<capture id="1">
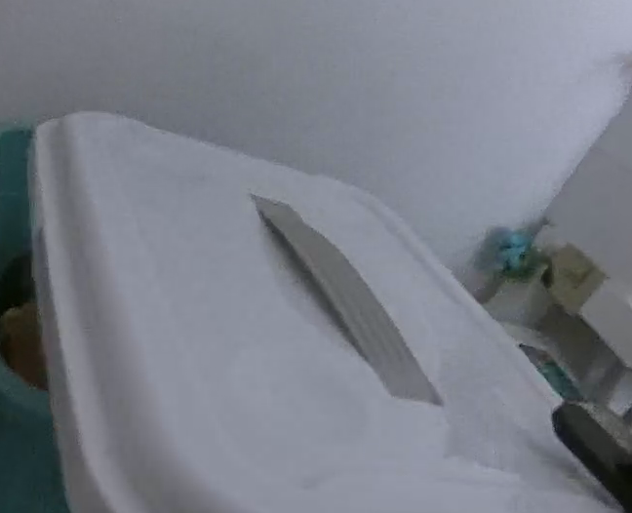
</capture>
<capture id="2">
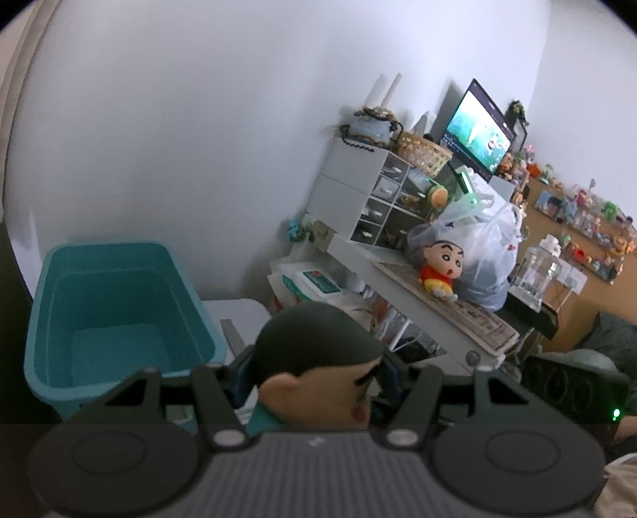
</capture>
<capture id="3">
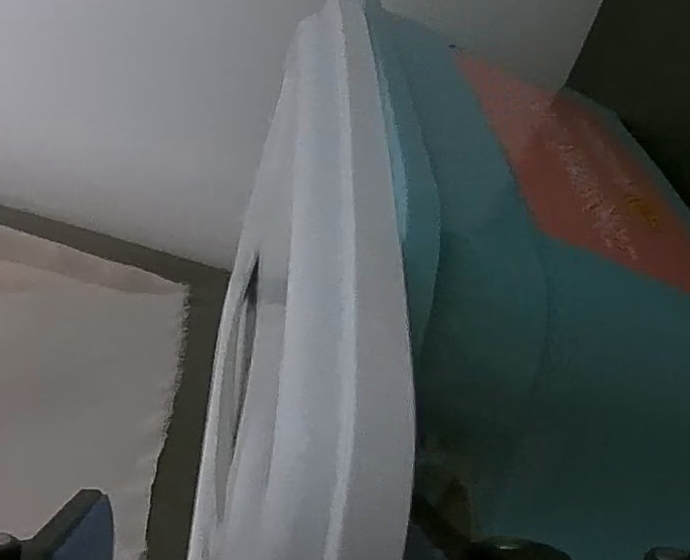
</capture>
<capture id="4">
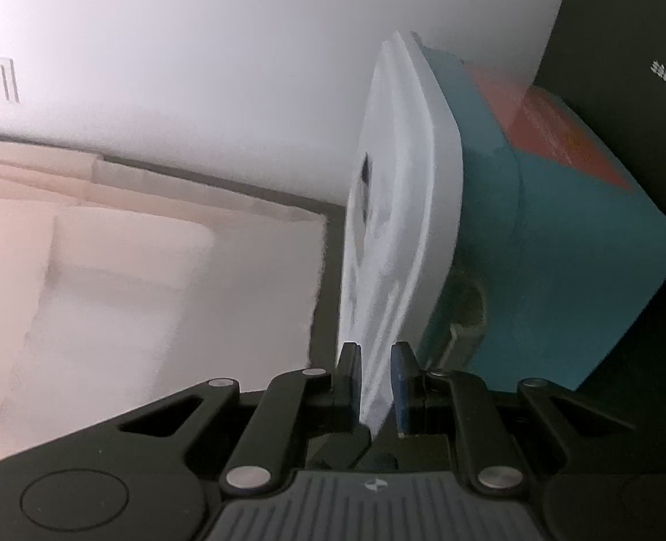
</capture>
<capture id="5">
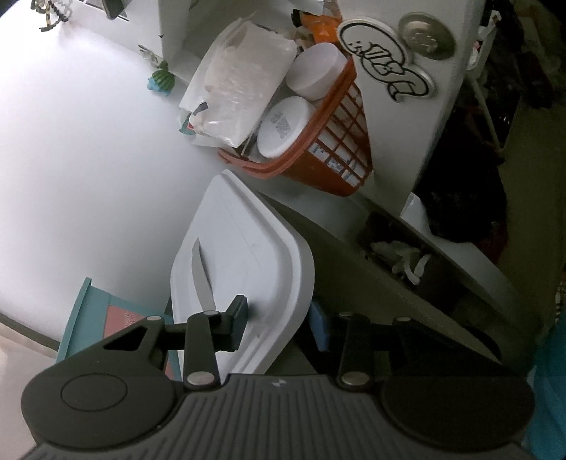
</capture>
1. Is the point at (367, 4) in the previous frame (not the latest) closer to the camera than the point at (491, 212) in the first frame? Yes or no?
Yes
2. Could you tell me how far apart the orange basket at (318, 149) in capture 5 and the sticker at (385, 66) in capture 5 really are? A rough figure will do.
10 cm
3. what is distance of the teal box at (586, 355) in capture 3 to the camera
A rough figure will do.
18 cm
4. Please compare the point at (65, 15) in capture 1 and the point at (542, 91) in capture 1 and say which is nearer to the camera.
The point at (65, 15) in capture 1
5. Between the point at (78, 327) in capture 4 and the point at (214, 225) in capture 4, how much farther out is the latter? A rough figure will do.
13 cm
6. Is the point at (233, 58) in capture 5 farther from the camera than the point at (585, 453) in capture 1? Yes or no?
No
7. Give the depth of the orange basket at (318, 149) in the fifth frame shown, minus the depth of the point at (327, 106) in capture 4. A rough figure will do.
-33 cm
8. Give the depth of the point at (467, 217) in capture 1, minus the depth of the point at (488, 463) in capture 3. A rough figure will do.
50 cm
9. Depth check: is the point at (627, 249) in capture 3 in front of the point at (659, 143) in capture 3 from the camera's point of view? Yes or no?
Yes
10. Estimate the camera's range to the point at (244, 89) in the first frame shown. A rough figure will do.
56 cm
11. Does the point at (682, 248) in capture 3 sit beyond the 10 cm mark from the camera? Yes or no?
Yes
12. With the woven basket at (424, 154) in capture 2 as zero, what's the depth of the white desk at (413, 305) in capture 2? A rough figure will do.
-11 cm
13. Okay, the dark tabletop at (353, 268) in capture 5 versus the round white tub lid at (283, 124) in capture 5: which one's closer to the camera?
The round white tub lid
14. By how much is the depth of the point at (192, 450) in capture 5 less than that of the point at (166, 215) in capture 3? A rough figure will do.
54 cm
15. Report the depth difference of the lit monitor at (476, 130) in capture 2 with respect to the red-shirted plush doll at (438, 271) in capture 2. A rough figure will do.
25 cm
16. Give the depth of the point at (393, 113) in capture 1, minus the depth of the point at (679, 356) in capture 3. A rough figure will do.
41 cm
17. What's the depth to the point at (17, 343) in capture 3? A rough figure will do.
48 cm
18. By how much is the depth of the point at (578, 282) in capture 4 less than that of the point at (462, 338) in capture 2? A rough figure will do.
16 cm
